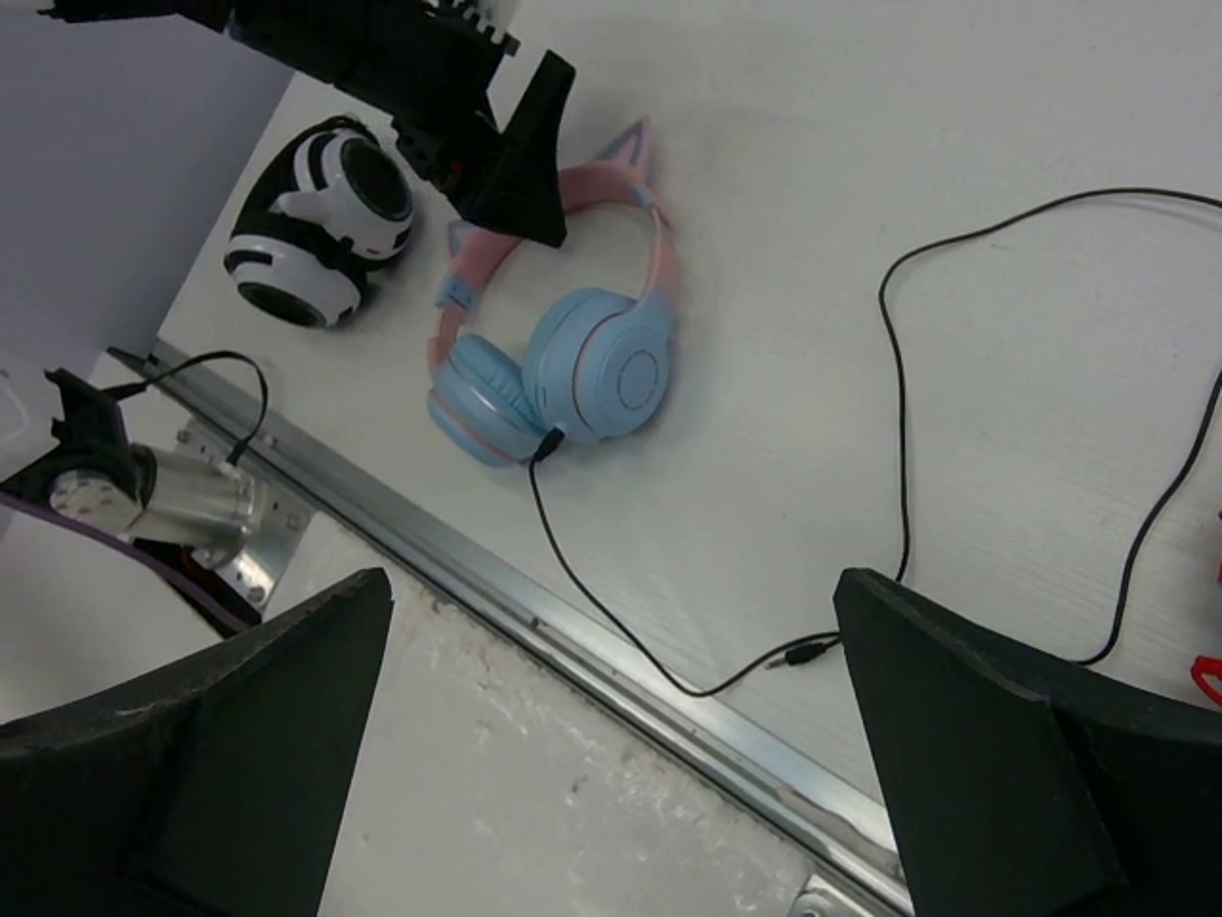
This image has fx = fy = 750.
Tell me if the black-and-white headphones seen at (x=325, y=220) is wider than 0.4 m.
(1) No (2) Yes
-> 1
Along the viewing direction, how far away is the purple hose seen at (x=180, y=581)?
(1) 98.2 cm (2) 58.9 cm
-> 2
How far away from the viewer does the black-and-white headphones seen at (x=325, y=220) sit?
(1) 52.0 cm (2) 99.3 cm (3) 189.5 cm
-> 1
